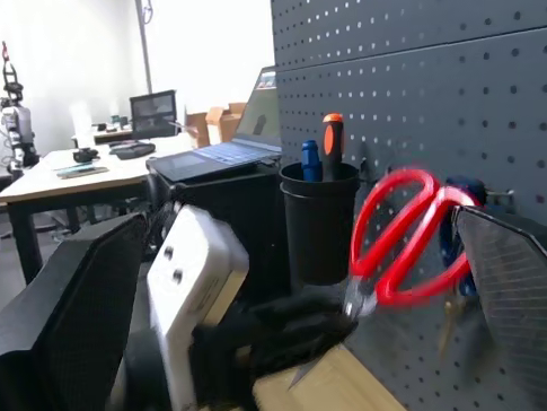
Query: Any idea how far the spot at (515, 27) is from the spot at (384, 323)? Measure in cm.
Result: 33.5 cm.
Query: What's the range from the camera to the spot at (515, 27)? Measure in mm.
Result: 283 mm.
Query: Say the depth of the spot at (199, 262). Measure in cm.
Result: 19.5 cm.
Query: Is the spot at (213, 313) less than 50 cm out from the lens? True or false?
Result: True.
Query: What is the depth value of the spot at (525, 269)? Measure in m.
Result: 0.081 m.
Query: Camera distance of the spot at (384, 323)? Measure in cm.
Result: 50.8 cm.
